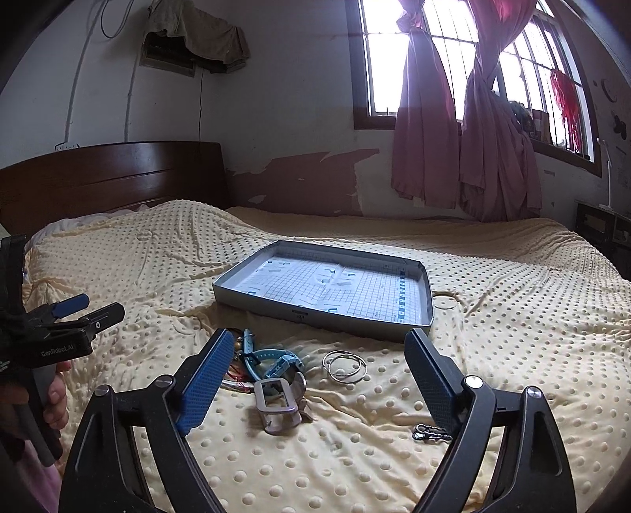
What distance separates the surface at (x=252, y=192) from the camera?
approximately 147.7cm

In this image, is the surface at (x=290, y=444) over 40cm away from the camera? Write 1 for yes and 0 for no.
0

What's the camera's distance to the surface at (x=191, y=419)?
approximately 6.0cm

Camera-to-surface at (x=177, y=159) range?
approximately 103.3cm

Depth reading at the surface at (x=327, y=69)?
approximately 105.5cm

